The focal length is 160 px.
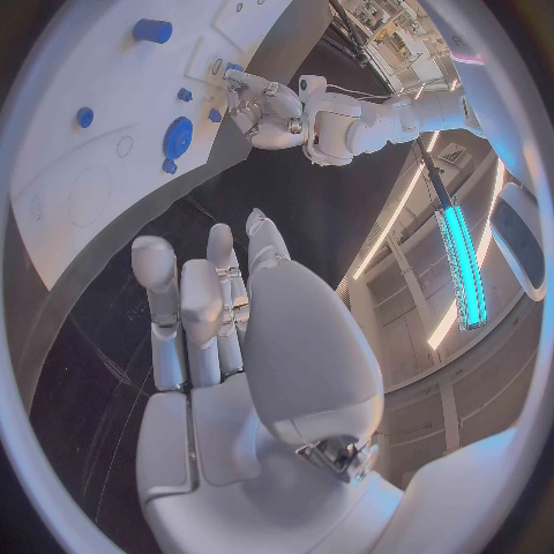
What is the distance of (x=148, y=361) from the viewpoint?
0.507 meters

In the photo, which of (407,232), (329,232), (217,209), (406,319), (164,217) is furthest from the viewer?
(407,232)

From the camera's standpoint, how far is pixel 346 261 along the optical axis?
1318mm

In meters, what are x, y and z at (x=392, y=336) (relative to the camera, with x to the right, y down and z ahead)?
(2.048, 0.814, 2.085)

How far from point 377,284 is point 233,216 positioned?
9.466 feet

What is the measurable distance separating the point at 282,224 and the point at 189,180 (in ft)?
2.839

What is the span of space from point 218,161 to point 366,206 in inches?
47.67

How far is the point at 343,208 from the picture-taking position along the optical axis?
1129 mm

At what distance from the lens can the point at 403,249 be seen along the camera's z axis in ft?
7.827

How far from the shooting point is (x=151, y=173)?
18.9 centimetres

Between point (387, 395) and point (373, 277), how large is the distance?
1.853m

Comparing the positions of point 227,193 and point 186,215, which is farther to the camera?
point 227,193

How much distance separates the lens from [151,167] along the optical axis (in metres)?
0.181

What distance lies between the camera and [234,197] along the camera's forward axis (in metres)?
0.996

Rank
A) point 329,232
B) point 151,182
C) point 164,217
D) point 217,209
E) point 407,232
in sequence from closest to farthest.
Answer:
1. point 151,182
2. point 164,217
3. point 217,209
4. point 329,232
5. point 407,232

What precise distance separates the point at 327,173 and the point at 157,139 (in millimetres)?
1134

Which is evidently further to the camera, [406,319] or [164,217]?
[406,319]

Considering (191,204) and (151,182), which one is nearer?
(151,182)

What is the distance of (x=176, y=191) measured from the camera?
0.302 m

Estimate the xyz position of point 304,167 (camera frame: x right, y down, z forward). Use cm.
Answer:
(23.1, -62.3, 99.8)

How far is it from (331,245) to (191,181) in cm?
115.6

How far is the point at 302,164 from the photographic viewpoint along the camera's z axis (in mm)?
987

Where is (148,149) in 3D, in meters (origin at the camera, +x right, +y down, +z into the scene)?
(-0.177, -0.146, 0.152)
